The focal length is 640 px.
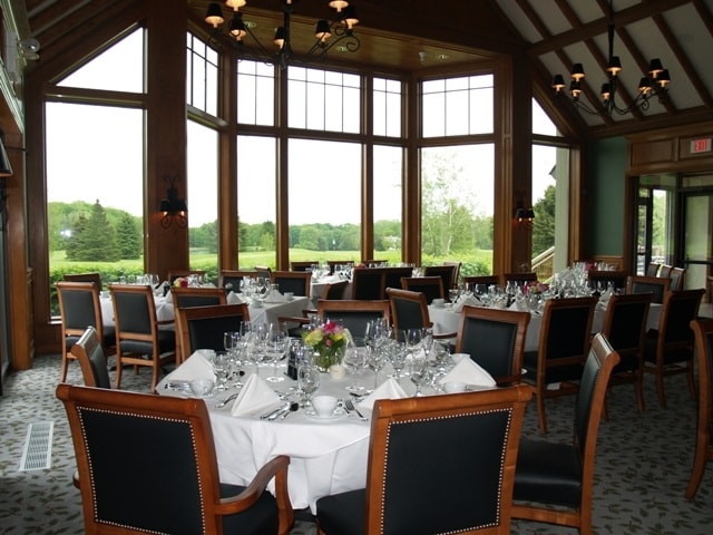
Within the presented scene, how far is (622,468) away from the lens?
4.11 metres

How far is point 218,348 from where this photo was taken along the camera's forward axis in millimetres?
4074

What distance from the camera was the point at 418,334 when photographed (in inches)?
131

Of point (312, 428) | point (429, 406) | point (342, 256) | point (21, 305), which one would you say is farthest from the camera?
point (342, 256)

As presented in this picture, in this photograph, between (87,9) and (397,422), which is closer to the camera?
(397,422)

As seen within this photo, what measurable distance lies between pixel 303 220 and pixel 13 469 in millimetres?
7698

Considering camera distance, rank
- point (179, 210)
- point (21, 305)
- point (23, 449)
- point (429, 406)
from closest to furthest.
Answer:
point (429, 406) → point (23, 449) → point (21, 305) → point (179, 210)

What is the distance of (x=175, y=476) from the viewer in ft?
6.56

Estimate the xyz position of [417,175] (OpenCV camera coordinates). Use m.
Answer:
(1.18, -1.78, 12.43)

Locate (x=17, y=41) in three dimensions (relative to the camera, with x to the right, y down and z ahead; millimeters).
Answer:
(-2958, -1967, 5590)

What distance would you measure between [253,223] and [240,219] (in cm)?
27

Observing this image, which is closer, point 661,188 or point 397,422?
point 397,422

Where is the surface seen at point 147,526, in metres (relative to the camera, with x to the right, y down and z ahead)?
(-0.68, 0.84, 2.08)

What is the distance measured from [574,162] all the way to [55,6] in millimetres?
10193

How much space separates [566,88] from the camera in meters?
12.7

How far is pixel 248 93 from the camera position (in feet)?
35.3

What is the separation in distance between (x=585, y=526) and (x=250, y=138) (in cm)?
919

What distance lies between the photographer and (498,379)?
3.75m

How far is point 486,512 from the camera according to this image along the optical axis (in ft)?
6.95

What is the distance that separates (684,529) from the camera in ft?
10.8

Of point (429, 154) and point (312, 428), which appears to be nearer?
point (312, 428)

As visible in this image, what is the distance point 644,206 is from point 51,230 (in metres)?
10.5

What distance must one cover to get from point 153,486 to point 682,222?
38.4 feet
